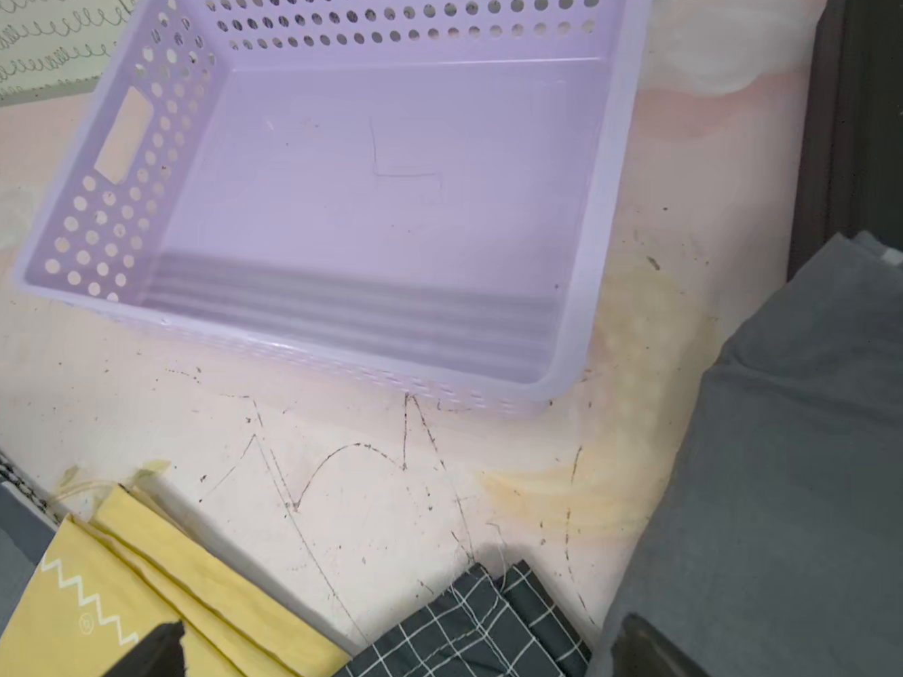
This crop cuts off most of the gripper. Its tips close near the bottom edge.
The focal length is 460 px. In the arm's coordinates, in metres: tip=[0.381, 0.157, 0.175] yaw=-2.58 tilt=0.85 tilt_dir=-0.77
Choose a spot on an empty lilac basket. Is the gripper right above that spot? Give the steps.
Empty lilac basket: pixel (382, 182)
Going straight down, the gripper lands at: (471, 601)
Error right in the picture ≈ -0.050 m
Error up in the picture ≈ 0.253 m
Picture right, in the arm's axes = (cos(yaw), sin(yaw)) = (cos(-2.58), sin(-2.58)) = (-0.846, -0.533)
Picture up, in the arm's axes = (-sin(yaw), cos(yaw)) = (0.533, -0.846)
Move = error right × picture right + error up × picture up = -0.050 × (-0.846, -0.533) + 0.253 × (0.533, -0.846) = (0.177, -0.187) m
Target = tip + move = (0.381, 0.157) + (0.177, -0.187) = (0.558, -0.030) m
Distance to move = √(0.177² + (-0.187)²) = 0.257 m
Lined up (within 0.02 m)? 0.257 ≥ 0.02, so no
